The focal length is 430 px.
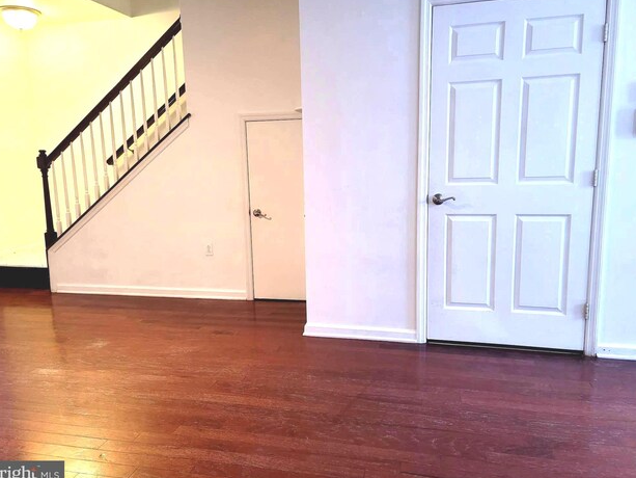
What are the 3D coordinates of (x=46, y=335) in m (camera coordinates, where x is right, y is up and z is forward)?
(-2.12, -0.75, 3.32)

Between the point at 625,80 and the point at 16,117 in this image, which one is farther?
the point at 16,117

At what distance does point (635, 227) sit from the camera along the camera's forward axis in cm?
256

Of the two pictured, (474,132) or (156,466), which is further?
(474,132)

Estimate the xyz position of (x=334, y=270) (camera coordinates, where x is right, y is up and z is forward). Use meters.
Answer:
(0.12, -0.23, 3.07)

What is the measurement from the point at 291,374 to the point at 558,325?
173 cm

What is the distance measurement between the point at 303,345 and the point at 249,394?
722 mm

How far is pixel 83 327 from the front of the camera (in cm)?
347

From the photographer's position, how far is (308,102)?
293 cm

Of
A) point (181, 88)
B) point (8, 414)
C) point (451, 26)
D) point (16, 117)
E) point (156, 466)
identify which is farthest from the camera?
point (16, 117)

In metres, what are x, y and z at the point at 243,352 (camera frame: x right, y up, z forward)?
(-0.51, -0.78, 2.92)

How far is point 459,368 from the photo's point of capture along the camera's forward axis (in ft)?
8.57

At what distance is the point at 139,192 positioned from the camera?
4.26 m

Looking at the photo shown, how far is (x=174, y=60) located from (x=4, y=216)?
311 cm

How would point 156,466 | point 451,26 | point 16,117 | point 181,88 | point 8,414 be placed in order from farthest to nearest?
point 16,117
point 181,88
point 451,26
point 8,414
point 156,466

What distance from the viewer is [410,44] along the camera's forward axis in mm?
2698

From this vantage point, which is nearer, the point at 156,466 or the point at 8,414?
the point at 156,466

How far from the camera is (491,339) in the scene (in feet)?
9.41

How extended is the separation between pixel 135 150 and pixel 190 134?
69cm

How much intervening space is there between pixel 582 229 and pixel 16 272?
544 cm

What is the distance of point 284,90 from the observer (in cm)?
387

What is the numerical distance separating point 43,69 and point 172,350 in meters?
4.50

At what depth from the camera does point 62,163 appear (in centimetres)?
426
